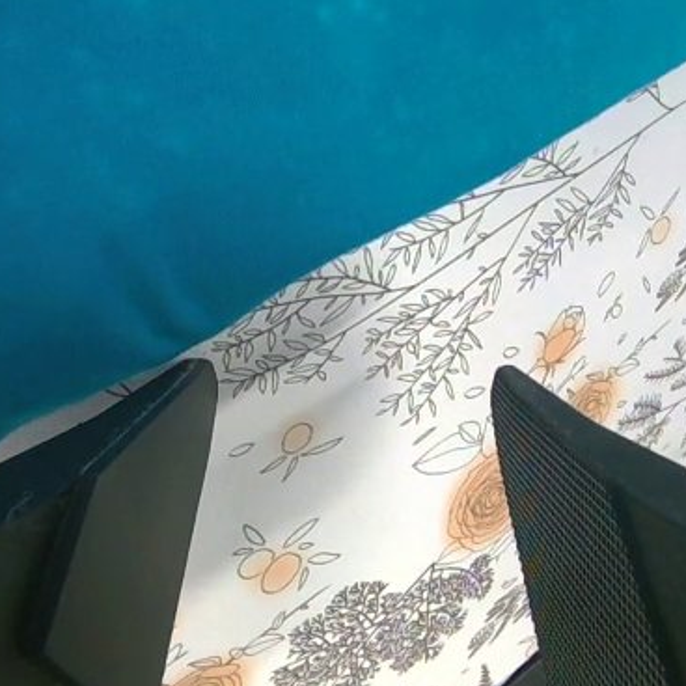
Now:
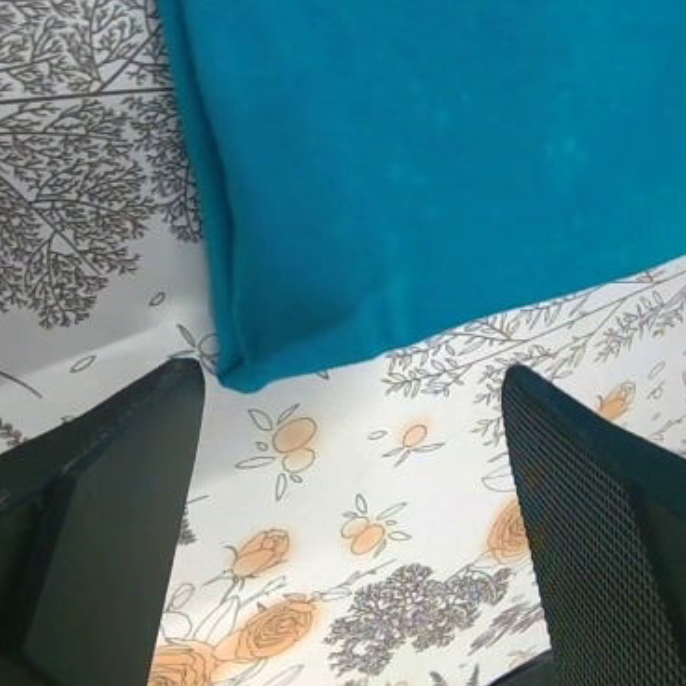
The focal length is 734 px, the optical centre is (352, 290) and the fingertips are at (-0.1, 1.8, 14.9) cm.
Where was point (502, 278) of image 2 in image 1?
[312, 213]
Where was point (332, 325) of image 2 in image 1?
[71, 329]
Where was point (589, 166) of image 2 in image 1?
[397, 28]
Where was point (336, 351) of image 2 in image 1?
[96, 366]
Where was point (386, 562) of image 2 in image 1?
[318, 590]
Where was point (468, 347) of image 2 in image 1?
[332, 313]
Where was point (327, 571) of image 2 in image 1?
[238, 622]
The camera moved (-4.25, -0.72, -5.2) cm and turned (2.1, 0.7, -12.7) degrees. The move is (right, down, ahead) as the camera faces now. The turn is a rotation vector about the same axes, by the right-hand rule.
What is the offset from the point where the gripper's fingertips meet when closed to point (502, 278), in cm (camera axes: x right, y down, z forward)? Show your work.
Same point in image 1: (312, 213)
Lens distortion: small
Without the rotation = (312, 213) rotated by (-2.1, -0.7, 12.7) degrees = (318, 232)
Disparity in x = 318 - 502 = -184 px
Pixels from centre = 318 - 352 = -34 px
Depth = (focal length × move right - pixels from centre × move ahead) / disparity = (734 × (-4.25) - (-34) × (-5.2)) / (-184) = (-3119.5 - 176.8) / (-184) = -3296.3 / (-184) = 17.9 cm
Right of the camera = (x - centre x) × depth / focal length = (502 - 352) × 17.9 / 734 = 3.7 cm
Down from the camera = (y - centre y) × depth / focal length = (278 - 290) × 17.9 / 734 = -0.3 cm
Offset = (right, down, depth) - fingertips = (3.7, -0.3, 17.9) - (-0.1, 1.8, 14.9) = (3.8, -2.1, 3.0) cm
If I closed now, would that point be between the fingertips? no
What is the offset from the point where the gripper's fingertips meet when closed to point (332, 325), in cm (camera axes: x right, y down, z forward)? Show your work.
Same point in image 1: (71, 329)
Lens distortion: small
Without the rotation = (71, 329) rotated by (-2.1, -0.7, 12.7) degrees = (56, 292)
Disparity in x = 56 - 332 = -276 px
Pixels from centre = 56 - 352 = -296 px
Depth = (focal length × move right - pixels from centre × move ahead) / disparity = (734 × (-4.25) - (-296) × (-5.2)) / (-276) = (-3119.5 - 1539.2) / (-276) = -4658.7 / (-276) = 16.9 cm
Right of the camera = (x - centre x) × depth / focal length = (332 - 352) × 16.9 / 734 = -0.5 cm
Down from the camera = (y - centre y) × depth / focal length = (325 - 290) × 16.9 / 734 = 0.8 cm
Offset = (right, down, depth) - fingertips = (-0.5, 0.8, 16.9) - (-0.1, 1.8, 14.9) = (-0.4, -1.0, 2.0) cm
If I closed now, would that point be between the fingertips? no
